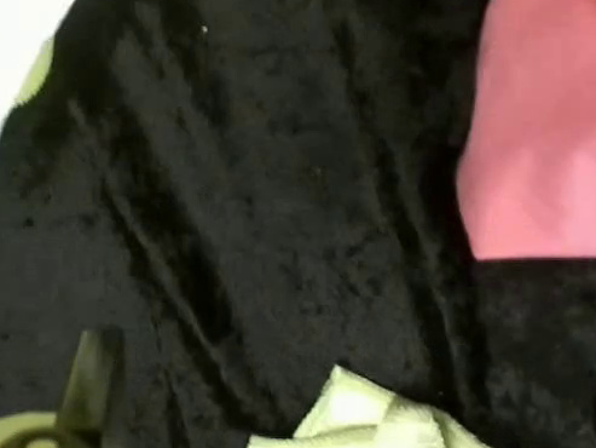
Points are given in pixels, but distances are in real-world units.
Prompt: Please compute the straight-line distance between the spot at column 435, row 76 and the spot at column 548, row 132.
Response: Estimated: 61 millimetres.

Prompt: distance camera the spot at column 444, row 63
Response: About 313 millimetres.

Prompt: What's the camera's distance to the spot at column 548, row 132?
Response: Maybe 265 millimetres.

